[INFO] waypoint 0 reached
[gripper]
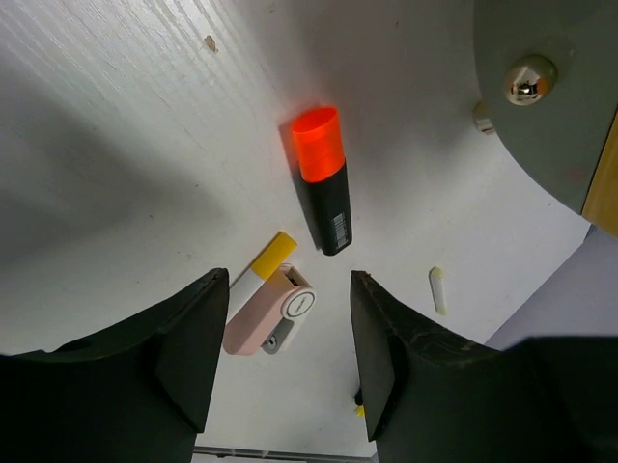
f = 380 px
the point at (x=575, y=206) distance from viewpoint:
0.238 m
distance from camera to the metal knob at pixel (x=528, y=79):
0.179 m
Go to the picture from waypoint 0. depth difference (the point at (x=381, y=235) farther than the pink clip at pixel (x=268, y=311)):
0.072 m
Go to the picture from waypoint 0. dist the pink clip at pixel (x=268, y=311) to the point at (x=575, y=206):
0.205 m
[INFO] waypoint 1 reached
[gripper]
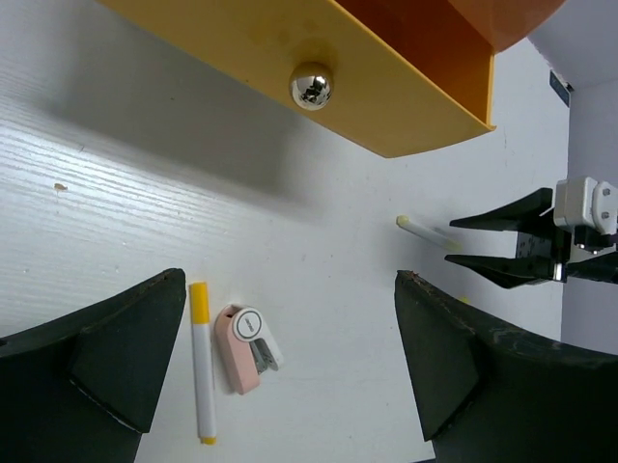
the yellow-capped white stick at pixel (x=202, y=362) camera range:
0.288 m
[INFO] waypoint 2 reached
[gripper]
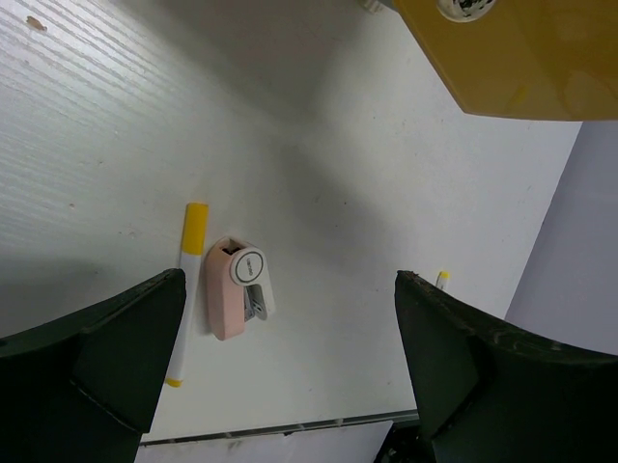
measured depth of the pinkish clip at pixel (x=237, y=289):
0.243 m
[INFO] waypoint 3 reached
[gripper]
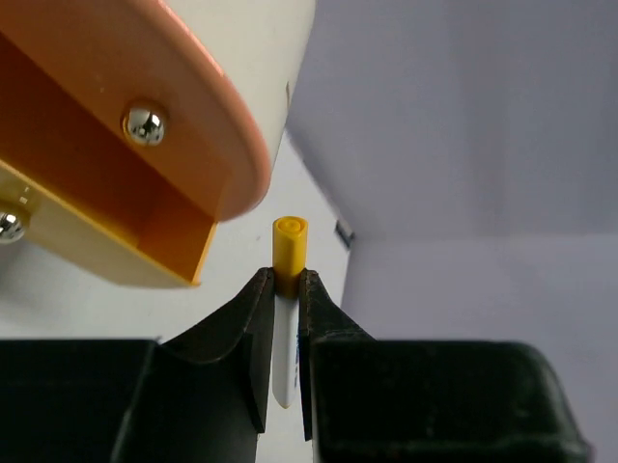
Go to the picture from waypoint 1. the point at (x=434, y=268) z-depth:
0.479 m
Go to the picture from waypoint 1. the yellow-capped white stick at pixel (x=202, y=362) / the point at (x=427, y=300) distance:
0.225 m
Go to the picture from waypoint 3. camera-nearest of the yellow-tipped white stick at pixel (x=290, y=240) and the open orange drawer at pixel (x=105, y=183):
the yellow-tipped white stick
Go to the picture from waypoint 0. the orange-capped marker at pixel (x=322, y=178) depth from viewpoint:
0.203 m
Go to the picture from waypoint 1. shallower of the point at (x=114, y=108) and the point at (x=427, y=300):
the point at (x=427, y=300)
